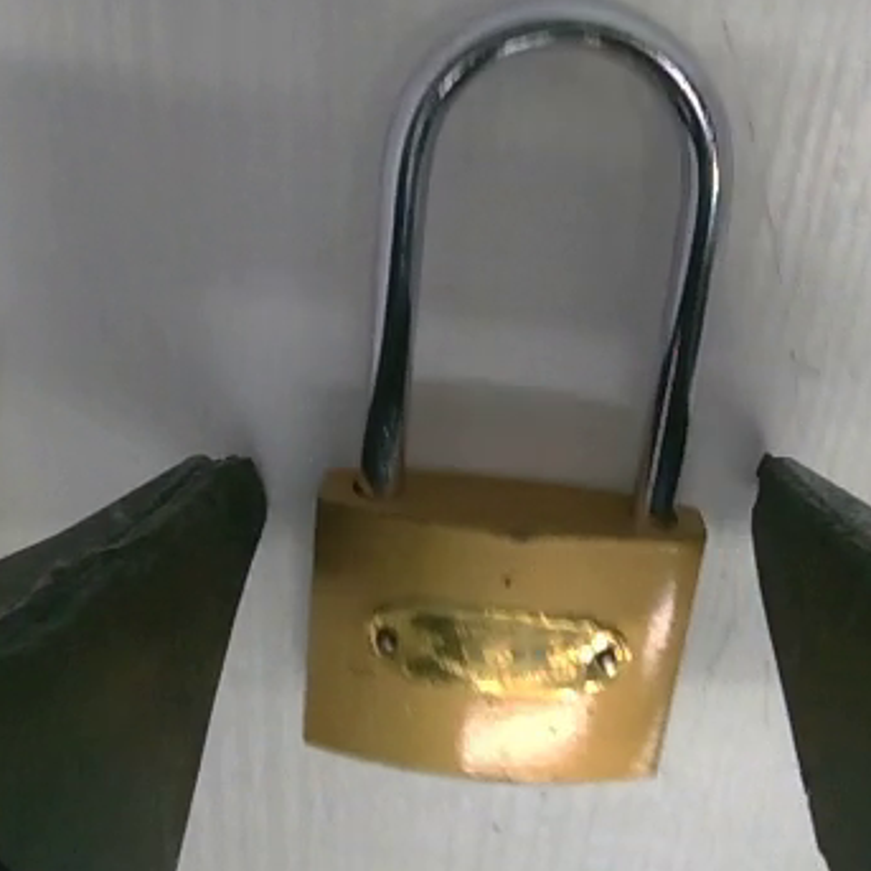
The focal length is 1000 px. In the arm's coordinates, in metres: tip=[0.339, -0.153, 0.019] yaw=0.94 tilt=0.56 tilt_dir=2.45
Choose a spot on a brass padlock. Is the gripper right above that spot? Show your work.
Brass padlock: at (498, 618)
Spot straight below the gripper: (497, 475)
Offset right in the picture ~ 0.000 m
Offset up in the picture ~ -0.017 m
Picture right, in the arm's axes = (cos(yaw), sin(yaw)) = (cos(0.94), sin(0.94)) = (0.590, 0.808)
Picture up, in the arm's axes = (-sin(yaw), cos(yaw)) = (-0.808, 0.590)
Move = offset right * picture right + offset up * picture up = 0.000 * (0.590, 0.808) + (-0.017) * (-0.808, 0.590) = (0.014, -0.010) m
Target = tip + move = (0.339, -0.153) + (0.014, -0.010) = (0.353, -0.163) m
Distance to move = sqrt(0.014**2 + (-0.010)**2) = 0.017 m
Lined up (within 0.02 m)? 0.017 < 0.02, so yes
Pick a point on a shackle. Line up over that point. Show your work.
Shackle: at (587, 21)
Spot straight below the gripper: (497, 475)
Offset right in the picture ~ 0.012 m
Offset up in the picture ~ 0.065 m
Picture right, in the arm's axes = (cos(yaw), sin(yaw)) = (cos(0.94), sin(0.94)) = (0.590, 0.808)
Picture up, in the arm's axes = (-sin(yaw), cos(yaw)) = (-0.808, 0.590)
Move = offset right * picture right + offset up * picture up = 0.012 * (0.590, 0.808) + 0.065 * (-0.808, 0.590) = (-0.045, 0.048) m
Target = tip + move = (0.339, -0.153) + (-0.045, 0.048) = (0.294, -0.105) m
Distance to move = sqrt((-0.045)**2 + 0.048**2) = 0.066 m
Lined up before the move (within 0.02 m)? 0.066 >= 0.02, so no
